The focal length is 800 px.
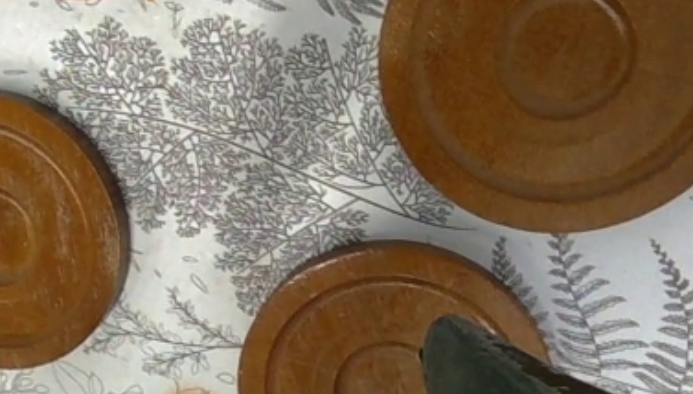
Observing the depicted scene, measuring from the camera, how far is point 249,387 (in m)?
0.29

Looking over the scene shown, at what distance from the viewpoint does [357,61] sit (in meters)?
0.27

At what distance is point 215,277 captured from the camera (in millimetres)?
292

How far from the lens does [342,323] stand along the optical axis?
28.2 centimetres

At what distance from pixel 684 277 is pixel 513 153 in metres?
0.07

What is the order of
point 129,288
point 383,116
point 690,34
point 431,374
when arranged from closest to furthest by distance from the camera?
point 431,374 → point 690,34 → point 383,116 → point 129,288

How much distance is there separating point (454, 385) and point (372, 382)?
0.16 m

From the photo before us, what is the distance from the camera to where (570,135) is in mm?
260

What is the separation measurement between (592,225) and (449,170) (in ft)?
0.15

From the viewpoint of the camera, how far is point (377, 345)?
0.931 ft

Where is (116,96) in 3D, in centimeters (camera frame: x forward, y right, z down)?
(27.9, -8.3, -3.6)

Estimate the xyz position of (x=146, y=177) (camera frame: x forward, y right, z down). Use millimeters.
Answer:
(285, -74, -7)

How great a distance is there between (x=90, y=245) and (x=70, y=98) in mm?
55

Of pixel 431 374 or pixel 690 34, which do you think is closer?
pixel 431 374

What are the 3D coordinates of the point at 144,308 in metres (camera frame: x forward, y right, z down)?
(0.297, -0.078, 0.043)

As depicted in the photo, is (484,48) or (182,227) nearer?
(484,48)

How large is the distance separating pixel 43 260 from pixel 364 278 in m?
0.12

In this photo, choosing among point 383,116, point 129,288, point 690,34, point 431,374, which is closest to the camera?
point 431,374

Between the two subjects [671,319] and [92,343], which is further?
[92,343]

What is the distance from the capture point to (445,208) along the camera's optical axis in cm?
27.8

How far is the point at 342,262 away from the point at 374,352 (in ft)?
0.12

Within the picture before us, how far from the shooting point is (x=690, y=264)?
10.84 inches

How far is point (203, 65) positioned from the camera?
0.900ft
